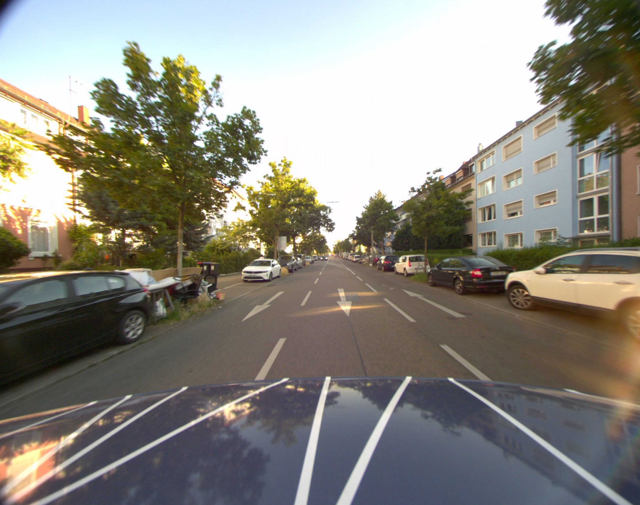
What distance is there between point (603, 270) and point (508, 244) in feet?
70.4

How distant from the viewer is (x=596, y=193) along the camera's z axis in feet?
47.5

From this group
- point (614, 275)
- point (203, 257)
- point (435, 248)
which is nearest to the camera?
point (614, 275)

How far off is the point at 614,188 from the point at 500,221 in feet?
30.7

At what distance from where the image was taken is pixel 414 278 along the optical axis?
1408 centimetres

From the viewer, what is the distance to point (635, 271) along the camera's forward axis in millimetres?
3773

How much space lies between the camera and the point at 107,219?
962cm

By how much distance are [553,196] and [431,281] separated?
48.6 feet

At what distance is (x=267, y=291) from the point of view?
40.0 feet

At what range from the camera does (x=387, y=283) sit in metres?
14.1

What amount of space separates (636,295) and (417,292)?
24.2 ft

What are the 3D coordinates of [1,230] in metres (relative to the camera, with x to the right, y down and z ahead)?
(-12.89, -0.86, 10.22)

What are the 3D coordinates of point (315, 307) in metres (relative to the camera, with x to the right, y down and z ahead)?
(-0.12, 1.76, 7.59)

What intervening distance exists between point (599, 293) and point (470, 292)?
12.7ft

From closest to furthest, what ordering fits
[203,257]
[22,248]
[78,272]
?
[78,272], [22,248], [203,257]

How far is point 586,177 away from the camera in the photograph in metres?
15.7

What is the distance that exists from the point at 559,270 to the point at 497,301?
128 inches

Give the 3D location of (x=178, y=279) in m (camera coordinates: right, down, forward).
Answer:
(-4.33, 0.82, 7.48)

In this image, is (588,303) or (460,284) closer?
(588,303)

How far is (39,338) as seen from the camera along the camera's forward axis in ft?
10.8

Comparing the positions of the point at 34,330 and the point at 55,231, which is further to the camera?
the point at 55,231

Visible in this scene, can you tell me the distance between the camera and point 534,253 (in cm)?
1073

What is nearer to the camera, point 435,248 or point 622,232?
point 622,232
